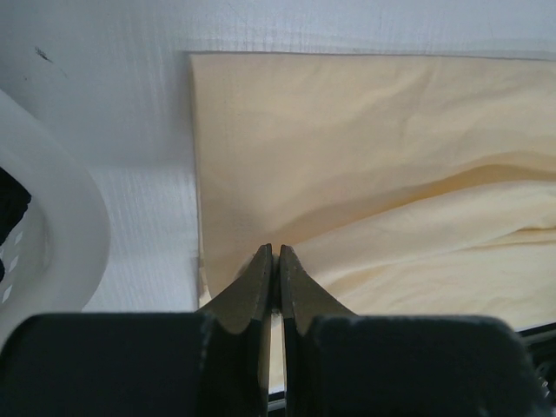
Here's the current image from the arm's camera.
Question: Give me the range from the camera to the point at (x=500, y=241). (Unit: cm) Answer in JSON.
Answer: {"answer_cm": 28.6}

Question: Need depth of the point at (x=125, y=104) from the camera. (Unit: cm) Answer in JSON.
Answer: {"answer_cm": 16.6}

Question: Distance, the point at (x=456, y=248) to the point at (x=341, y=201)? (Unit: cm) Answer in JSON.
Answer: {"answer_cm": 11.2}

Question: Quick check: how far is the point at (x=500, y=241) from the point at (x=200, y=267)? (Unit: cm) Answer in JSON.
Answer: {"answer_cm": 24.8}

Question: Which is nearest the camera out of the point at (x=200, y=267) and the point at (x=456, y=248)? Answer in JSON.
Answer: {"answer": "point at (x=200, y=267)"}

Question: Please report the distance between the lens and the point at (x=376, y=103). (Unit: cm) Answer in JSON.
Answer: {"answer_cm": 20.2}

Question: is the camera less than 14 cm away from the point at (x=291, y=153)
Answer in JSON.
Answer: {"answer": false}

